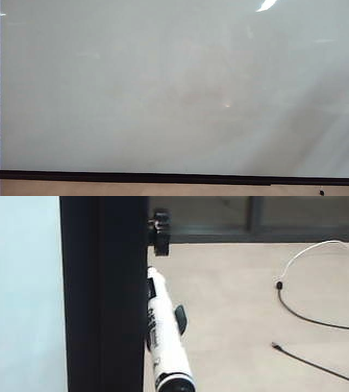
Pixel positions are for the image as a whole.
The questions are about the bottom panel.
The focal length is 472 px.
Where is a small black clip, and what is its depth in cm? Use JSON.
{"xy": [160, 230], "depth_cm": 21.1}
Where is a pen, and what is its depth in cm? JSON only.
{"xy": [165, 350], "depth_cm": 20.3}
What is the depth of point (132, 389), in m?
0.231
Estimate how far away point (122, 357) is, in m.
0.222
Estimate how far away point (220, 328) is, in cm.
173.9
